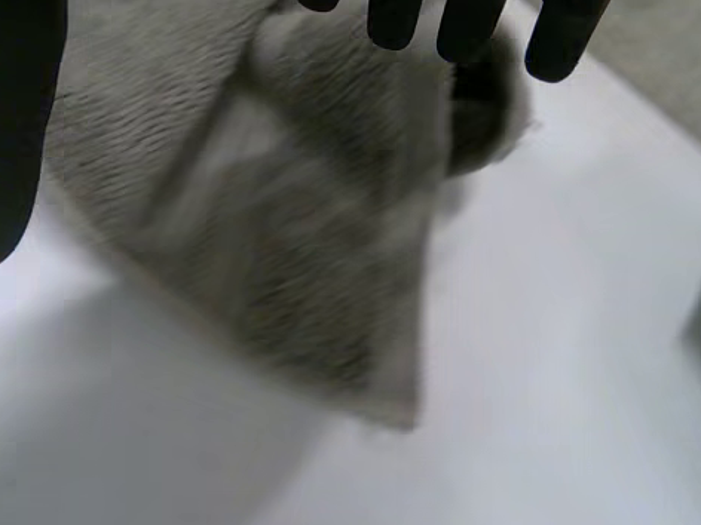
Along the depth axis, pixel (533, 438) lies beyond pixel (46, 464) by 0.090 m.
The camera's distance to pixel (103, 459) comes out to 0.147 m.
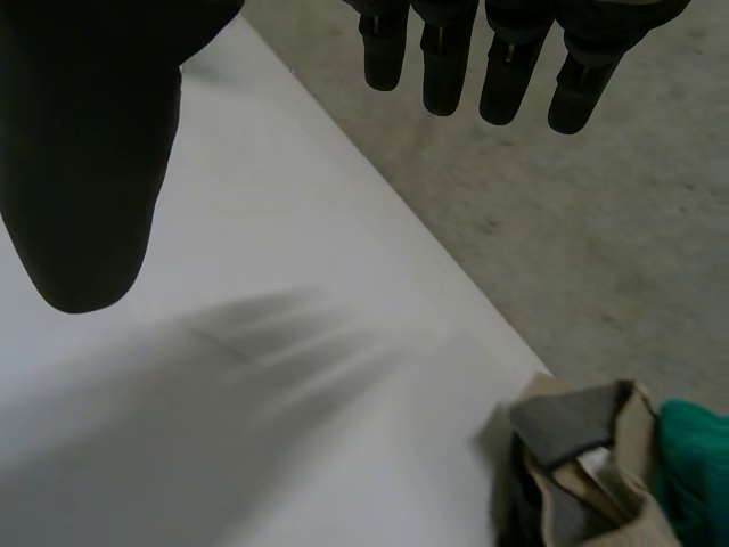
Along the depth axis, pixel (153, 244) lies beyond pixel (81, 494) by 0.103 m.
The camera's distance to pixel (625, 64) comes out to 0.565 m.
